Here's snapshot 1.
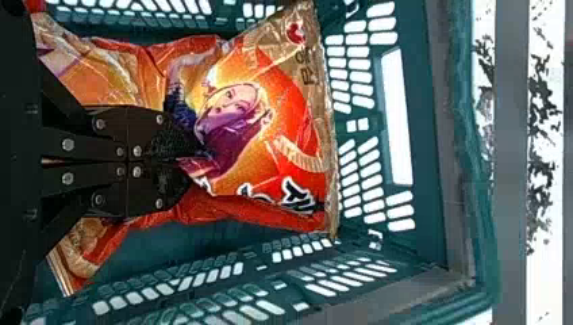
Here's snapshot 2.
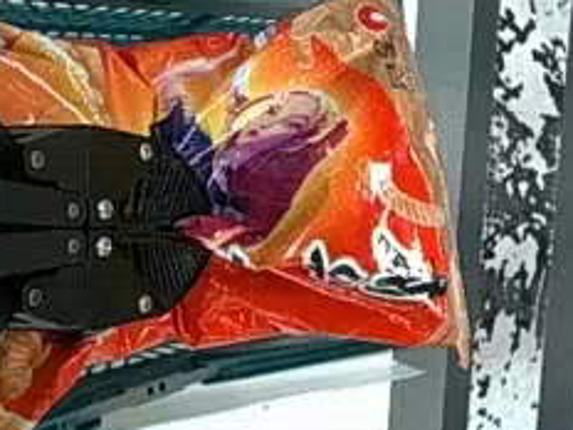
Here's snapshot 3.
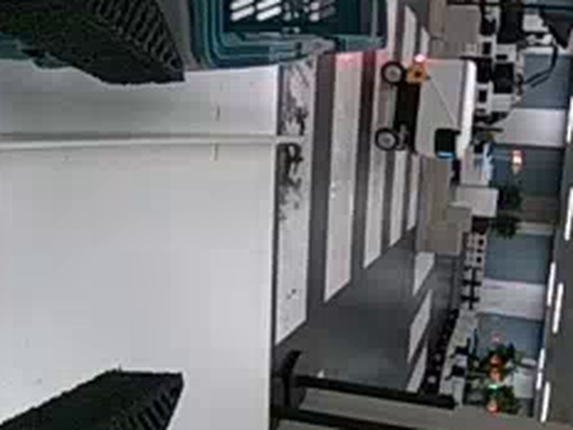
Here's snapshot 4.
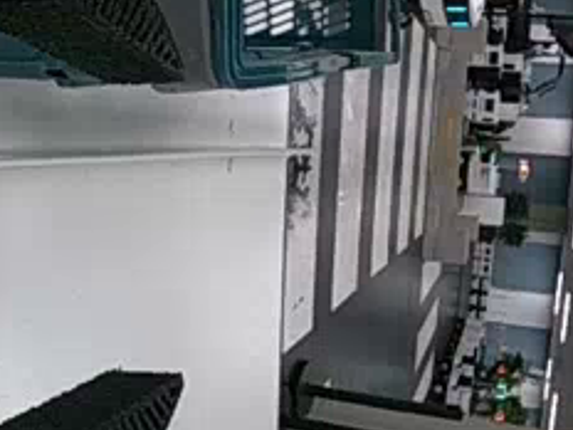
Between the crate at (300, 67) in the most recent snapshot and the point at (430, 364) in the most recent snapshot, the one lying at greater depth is the point at (430, 364) in the most recent snapshot.
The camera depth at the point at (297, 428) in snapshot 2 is 0.5 m.
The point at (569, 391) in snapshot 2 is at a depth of 2.0 m.
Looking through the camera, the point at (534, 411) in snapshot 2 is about 1.9 m away.
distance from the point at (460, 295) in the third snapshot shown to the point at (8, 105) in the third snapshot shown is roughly 13.0 m
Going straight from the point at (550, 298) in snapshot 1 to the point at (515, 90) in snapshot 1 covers 1.4 m.
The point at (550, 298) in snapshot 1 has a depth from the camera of 1.9 m.
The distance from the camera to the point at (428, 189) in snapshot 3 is 6.8 m.
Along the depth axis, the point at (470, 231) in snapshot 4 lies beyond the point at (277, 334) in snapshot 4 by 6.9 m.
